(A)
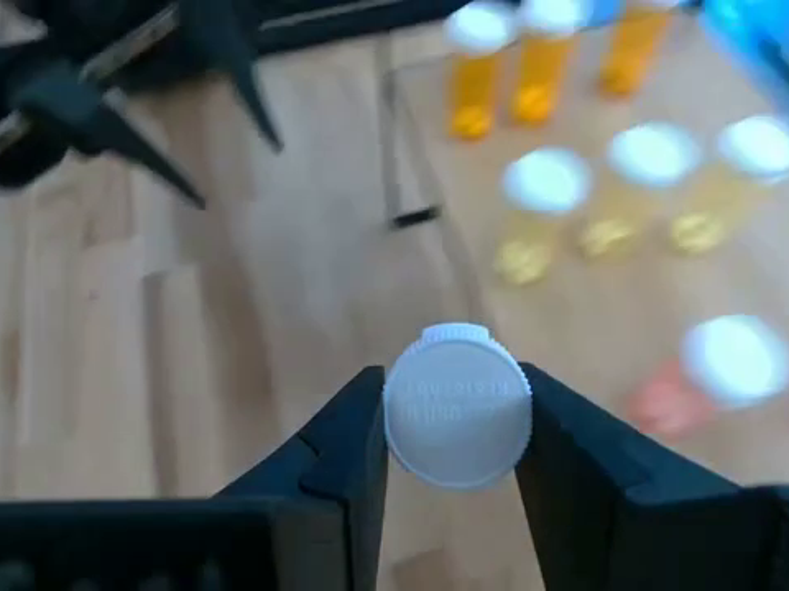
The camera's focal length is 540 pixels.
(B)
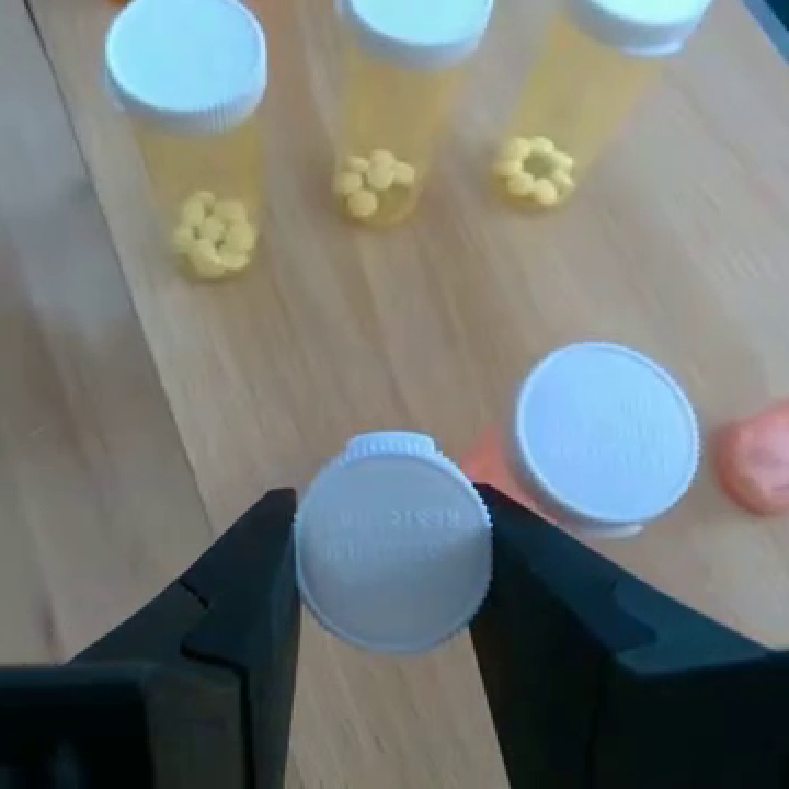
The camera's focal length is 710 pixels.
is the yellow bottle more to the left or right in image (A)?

right

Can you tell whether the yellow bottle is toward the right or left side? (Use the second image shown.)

left

